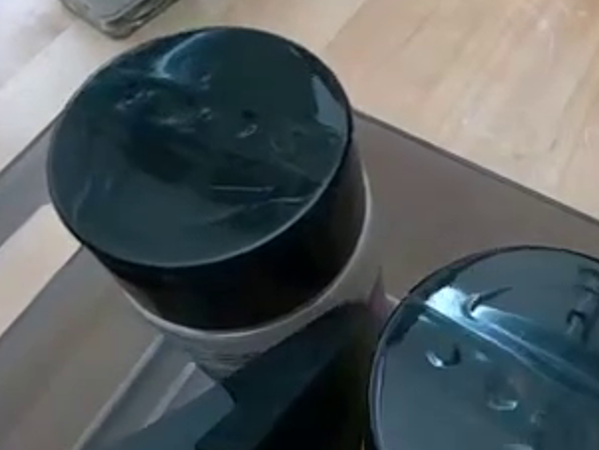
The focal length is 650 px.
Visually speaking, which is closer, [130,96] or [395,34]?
[130,96]

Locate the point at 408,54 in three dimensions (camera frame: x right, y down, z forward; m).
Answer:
(0.043, -0.067, 0.249)

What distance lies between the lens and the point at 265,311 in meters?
0.102

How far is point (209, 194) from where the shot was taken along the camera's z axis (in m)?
0.095

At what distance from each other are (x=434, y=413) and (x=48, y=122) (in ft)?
0.710

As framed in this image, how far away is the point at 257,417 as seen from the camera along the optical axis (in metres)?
0.069

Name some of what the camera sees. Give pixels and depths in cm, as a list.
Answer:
- black-lidded jar (544,403): 7.3 cm

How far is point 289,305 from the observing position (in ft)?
0.339

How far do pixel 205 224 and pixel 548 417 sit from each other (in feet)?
0.170

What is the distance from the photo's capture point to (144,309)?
108mm

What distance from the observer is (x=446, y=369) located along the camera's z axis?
0.078 meters

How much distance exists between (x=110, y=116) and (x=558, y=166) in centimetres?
16.3

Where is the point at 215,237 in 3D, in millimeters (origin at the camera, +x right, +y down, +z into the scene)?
(-11, 2, 91)

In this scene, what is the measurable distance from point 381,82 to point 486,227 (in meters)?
0.072

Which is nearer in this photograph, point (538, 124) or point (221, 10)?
point (538, 124)

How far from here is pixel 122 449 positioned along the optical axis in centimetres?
6.7

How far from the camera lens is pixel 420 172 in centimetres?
22.3

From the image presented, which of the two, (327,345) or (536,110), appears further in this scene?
(536,110)
